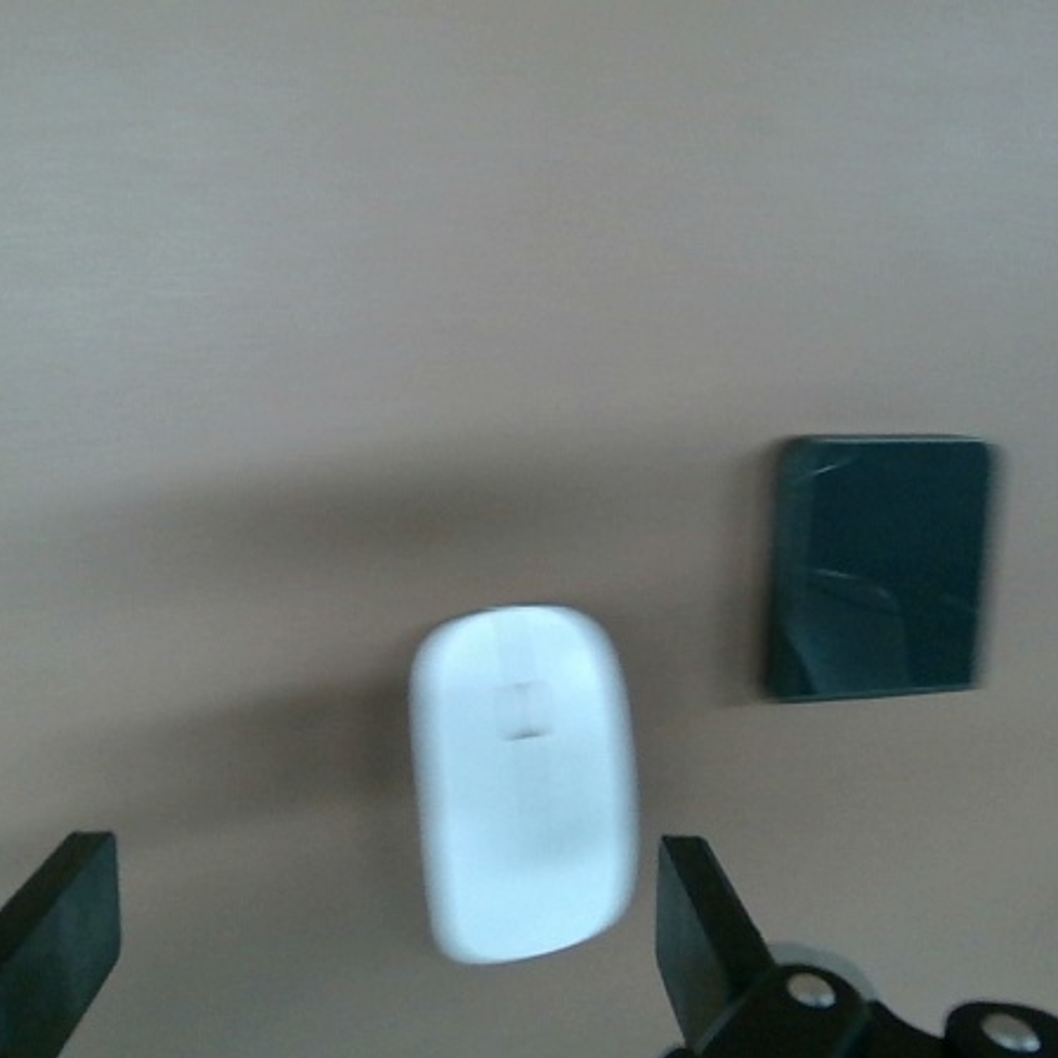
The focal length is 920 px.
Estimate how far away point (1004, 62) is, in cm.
28.4
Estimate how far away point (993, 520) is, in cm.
30.5
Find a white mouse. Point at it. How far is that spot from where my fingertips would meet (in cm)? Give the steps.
Where the fingertips would meet: pixel (389, 856), depth ≈ 16.4 cm
White mouse: pixel (520, 702), depth ≈ 27.3 cm
Ahead = object depth - fingertip depth = 27.3 - 16.4 = 10.9 cm
Right of the fingertips ≈ 3.2 cm
Down from the fingertips ≈ -0.5 cm
Distance = √(ahead² + right² + down²) = √(10.9² + 3.2² + (-0.5)²) = 11.4 cm
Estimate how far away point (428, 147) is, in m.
0.253
